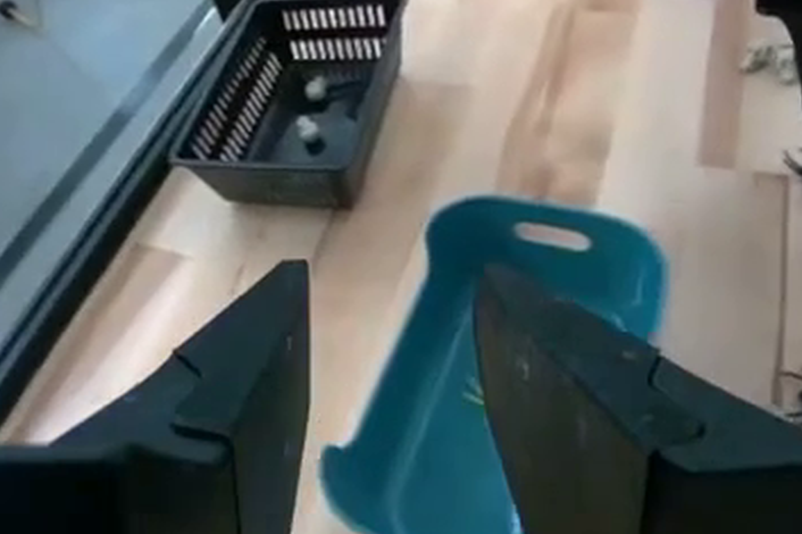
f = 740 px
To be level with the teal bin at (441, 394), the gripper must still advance 18.3 centimeters.
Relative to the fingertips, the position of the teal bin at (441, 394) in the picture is lower.
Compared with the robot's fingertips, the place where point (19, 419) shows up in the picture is lower.
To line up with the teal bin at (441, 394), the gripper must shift right.
